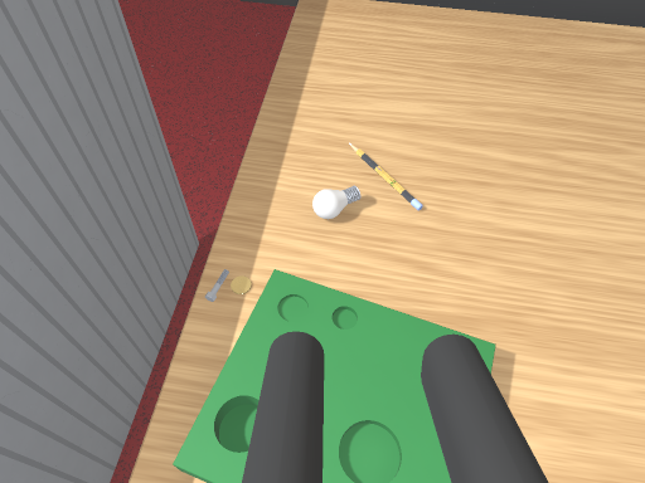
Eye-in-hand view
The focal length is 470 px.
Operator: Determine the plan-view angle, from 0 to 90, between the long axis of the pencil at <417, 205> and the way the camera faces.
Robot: 38°
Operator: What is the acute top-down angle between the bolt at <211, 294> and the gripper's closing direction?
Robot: 69°
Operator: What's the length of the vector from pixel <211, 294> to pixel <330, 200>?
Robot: 154 millimetres
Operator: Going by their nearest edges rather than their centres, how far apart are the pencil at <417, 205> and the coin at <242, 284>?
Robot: 196 millimetres
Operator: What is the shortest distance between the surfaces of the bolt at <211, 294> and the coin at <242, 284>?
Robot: 6 millimetres
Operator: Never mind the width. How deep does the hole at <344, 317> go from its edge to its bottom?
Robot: 6 millimetres
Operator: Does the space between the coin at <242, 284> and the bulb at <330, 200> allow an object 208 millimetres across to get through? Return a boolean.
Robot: false
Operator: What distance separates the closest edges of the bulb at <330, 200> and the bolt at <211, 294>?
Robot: 110 millimetres
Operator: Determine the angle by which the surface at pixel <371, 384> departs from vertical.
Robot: 90°
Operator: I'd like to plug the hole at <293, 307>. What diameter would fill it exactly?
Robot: 28 millimetres
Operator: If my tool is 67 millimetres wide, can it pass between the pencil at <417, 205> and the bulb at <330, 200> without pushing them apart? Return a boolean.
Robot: false
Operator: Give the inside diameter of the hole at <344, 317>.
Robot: 23 millimetres
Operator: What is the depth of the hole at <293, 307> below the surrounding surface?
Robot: 4 millimetres
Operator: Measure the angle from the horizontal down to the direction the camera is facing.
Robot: 54°
